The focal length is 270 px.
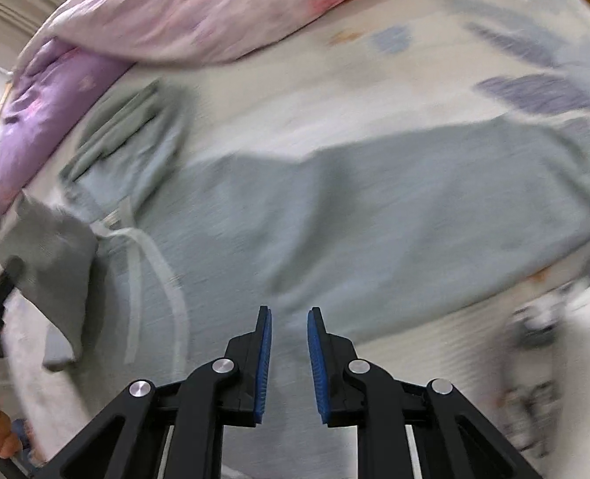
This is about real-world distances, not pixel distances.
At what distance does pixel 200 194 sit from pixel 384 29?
0.326m

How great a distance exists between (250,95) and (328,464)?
1.421 feet

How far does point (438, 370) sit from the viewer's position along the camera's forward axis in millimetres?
200

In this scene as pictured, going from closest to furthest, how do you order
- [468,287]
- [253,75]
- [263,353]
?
[263,353] → [468,287] → [253,75]

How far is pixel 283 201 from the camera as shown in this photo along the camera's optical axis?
0.265 metres

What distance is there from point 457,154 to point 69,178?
1.965ft

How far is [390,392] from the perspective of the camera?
2.52 inches

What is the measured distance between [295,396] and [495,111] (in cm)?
37.3

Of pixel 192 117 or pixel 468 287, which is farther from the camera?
pixel 192 117

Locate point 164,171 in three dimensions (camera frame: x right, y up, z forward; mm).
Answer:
(-166, 88, 312)

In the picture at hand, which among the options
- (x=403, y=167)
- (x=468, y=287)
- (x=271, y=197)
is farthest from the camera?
(x=271, y=197)

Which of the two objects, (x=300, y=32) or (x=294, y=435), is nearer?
(x=294, y=435)

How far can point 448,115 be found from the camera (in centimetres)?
23.4

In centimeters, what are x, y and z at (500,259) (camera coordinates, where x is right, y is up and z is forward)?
(19.1, -1.7, 19.9)

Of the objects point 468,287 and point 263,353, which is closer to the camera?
point 263,353

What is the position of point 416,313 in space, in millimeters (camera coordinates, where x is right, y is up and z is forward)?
(107, -64, 215)

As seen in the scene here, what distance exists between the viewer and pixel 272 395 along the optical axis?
0.236 meters

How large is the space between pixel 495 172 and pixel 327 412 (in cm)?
26.7

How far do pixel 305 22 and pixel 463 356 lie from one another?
42.5 cm

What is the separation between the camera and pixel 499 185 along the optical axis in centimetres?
20.8

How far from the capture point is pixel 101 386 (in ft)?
0.978

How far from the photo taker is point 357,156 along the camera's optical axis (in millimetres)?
254

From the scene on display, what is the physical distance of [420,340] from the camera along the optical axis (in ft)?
0.689
